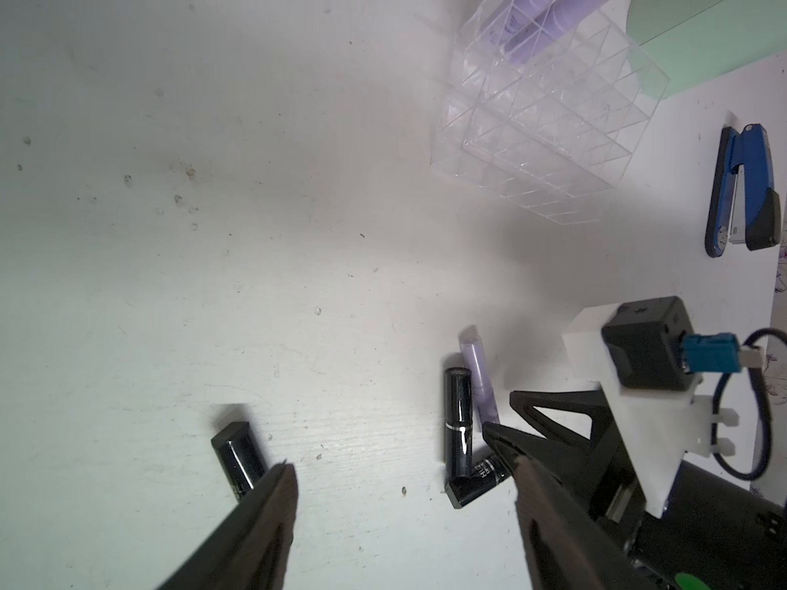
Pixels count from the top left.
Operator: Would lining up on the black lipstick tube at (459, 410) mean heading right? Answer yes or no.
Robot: yes
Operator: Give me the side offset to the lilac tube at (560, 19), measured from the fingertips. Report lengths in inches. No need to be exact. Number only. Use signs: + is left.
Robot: -4
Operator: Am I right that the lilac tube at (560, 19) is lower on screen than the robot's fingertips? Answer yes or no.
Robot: no
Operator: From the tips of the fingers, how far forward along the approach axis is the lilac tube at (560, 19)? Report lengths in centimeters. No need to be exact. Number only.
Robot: 19
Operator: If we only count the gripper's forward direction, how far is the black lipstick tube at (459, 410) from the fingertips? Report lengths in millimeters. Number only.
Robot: 118
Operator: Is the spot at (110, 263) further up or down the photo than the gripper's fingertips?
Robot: up
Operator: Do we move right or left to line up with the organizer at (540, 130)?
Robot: right
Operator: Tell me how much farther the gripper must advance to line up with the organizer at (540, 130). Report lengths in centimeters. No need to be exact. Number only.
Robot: 25
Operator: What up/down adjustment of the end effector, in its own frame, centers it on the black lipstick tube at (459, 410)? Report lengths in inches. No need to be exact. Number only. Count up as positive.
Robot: -4
